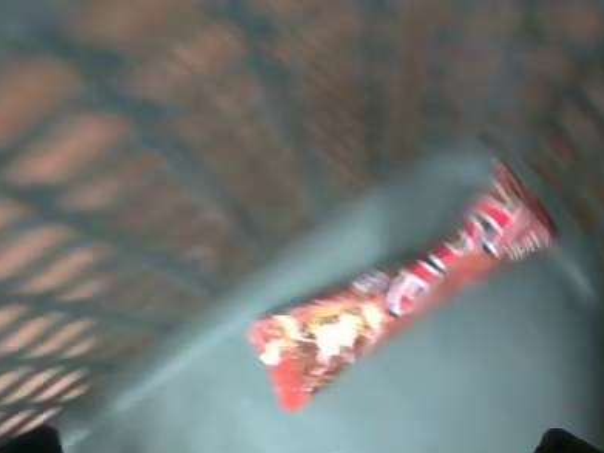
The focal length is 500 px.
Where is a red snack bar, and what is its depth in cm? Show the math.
Location: (399, 294)
Edges: (269, 370), (531, 196)
Apparent size = sqrt((531 - 269)^2 + (370 - 196)^2) = 315 px
Actual size: about 18.2 cm
Distance = focal length * actual size / apparent size = 500 * 18.2 / 315 = 28.9 cm
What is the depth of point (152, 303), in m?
0.254
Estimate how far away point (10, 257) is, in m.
0.160
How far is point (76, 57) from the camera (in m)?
0.119
